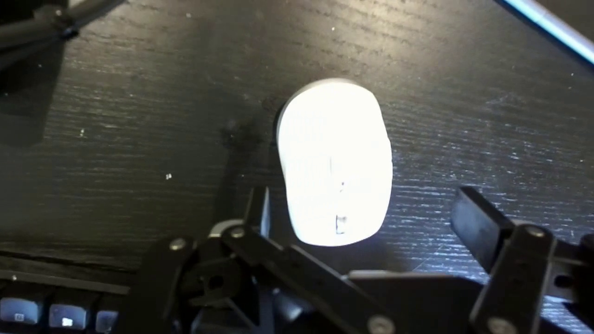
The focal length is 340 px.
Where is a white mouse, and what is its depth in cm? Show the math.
Position in the image: (332, 142)
Edge pixels: (323, 79), (350, 243)
Size in the image = sqrt((350 - 323)**2 + (243 - 79)**2) = 166 px
True size ~ 9.5 cm
Distance from the camera = focal length * true size / size in the image = 340 * 9.5 / 166 = 19.5 cm
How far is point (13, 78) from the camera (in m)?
0.19
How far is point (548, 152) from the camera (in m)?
0.22
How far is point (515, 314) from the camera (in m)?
0.07
